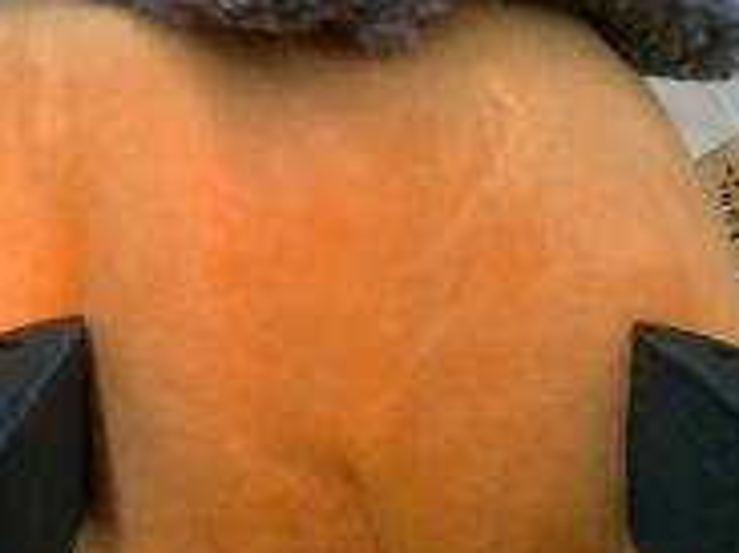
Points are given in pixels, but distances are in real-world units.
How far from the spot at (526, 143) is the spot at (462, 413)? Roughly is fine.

30 millimeters

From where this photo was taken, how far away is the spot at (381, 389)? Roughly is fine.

89 millimeters

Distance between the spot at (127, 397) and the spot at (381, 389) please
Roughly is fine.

26 millimeters

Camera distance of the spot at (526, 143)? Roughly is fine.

97 millimeters

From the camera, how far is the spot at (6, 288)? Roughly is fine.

89 millimeters

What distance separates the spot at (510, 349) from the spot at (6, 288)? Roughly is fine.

53 millimeters

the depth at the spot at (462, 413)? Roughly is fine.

91 millimeters

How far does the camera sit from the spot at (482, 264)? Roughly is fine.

93 millimeters

